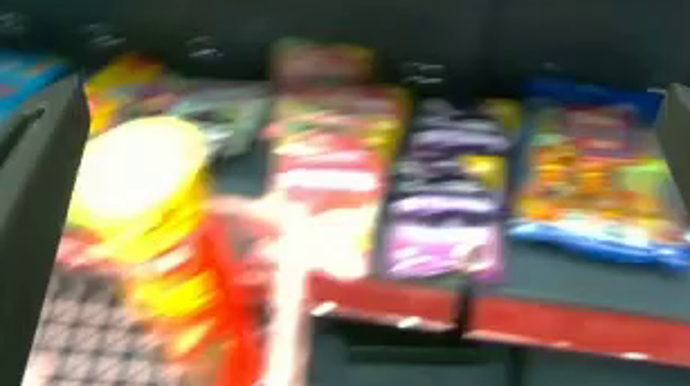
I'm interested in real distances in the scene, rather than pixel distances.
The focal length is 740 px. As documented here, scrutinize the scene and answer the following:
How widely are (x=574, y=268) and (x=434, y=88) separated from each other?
295mm

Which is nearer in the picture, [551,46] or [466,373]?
[551,46]

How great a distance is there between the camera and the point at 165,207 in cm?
38.1

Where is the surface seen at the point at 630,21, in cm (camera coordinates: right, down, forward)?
(31.2, -18.9, 79.7)

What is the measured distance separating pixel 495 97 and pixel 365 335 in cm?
40.7

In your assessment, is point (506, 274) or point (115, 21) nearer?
point (506, 274)

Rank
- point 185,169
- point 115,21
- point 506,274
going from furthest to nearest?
1. point 115,21
2. point 506,274
3. point 185,169

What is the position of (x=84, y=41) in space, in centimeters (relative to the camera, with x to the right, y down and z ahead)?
(-33.9, -19.6, 92.4)

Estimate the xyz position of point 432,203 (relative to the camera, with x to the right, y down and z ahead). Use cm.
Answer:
(8.9, 1.0, 75.3)

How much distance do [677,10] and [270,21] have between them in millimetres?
453

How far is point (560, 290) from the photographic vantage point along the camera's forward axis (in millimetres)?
703

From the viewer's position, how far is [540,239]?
0.721 m

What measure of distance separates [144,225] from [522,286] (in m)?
0.429

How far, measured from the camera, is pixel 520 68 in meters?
0.863

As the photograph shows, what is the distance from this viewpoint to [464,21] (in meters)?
0.825

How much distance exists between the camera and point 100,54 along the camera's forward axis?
3.073 feet

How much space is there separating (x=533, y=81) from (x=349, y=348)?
478 millimetres

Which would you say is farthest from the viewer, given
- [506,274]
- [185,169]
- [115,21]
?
[115,21]

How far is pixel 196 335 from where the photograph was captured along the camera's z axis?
462mm

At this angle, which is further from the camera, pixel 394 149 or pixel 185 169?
pixel 394 149

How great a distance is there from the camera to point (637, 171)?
30.21 inches

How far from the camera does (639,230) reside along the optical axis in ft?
2.361

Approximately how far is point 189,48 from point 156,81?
0.216 ft
